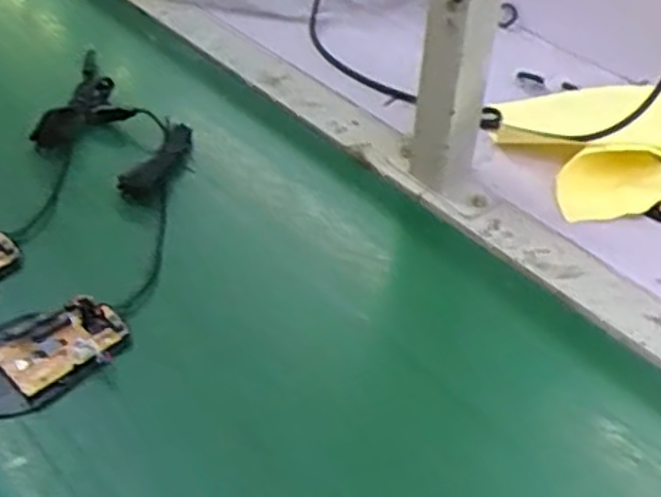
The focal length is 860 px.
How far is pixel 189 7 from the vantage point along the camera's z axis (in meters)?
1.00

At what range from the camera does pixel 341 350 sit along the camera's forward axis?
1.941 feet

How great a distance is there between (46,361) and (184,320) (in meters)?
0.10

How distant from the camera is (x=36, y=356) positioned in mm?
560

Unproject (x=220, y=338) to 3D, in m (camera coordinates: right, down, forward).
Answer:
(-0.077, 0.063, 0.600)

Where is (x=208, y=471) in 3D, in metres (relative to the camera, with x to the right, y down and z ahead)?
(-0.075, 0.137, 0.528)

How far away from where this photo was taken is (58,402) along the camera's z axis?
541 mm

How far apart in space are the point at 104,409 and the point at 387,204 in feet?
0.95

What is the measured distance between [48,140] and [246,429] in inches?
13.88

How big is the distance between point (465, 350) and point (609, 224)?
0.19 metres

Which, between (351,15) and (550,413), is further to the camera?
(351,15)

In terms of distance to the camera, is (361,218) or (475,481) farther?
(361,218)

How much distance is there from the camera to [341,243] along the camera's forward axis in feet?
2.17

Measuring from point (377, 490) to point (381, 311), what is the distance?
0.476 feet

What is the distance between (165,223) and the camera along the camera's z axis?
67.7 cm

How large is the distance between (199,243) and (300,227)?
0.08 meters

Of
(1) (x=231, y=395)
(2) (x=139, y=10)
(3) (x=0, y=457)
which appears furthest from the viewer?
(2) (x=139, y=10)

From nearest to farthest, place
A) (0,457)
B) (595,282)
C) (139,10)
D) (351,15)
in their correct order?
1. (0,457)
2. (595,282)
3. (351,15)
4. (139,10)

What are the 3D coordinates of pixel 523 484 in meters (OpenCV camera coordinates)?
(0.112, 0.138, 0.503)

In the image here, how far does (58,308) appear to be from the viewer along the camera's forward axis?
1.924 ft

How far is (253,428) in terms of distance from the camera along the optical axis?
1.816ft

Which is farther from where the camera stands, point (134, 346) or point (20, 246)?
point (20, 246)

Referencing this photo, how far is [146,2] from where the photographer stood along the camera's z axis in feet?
3.40
